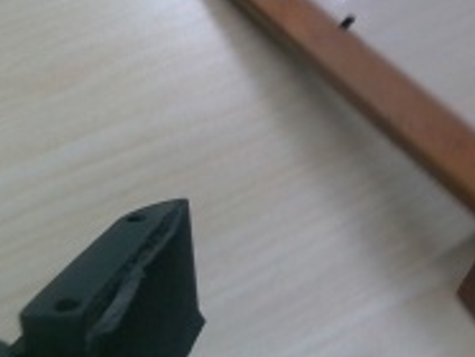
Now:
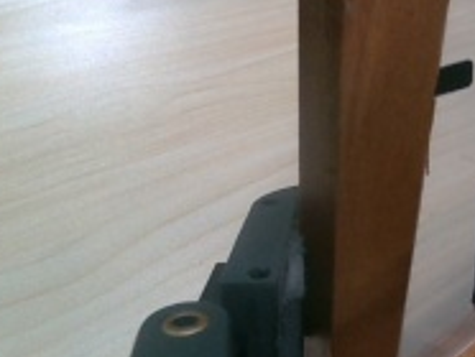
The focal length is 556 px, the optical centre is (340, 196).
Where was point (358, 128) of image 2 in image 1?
moved
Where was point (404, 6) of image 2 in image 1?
moved
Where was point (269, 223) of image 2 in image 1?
on the gripper
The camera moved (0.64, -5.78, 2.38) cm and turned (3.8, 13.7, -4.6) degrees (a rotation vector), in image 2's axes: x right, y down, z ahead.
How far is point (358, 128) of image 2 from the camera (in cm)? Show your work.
Match in image 1: it moved, so can't triangulate
Depth by eye ~ 6.5 cm
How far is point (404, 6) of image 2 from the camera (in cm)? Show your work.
Match in image 1: it moved, so can't triangulate
Depth by eye ~ 5.9 cm
